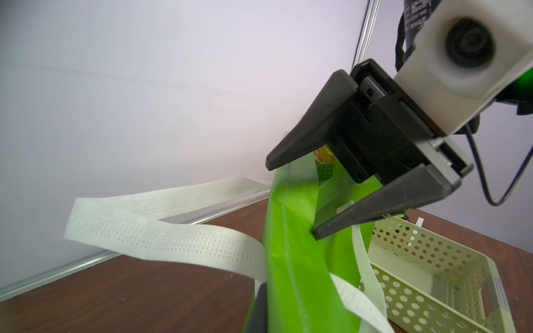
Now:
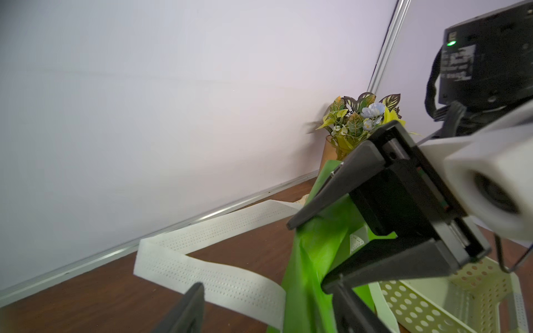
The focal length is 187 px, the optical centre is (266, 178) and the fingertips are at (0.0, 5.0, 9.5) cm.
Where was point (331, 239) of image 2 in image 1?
[305, 191]
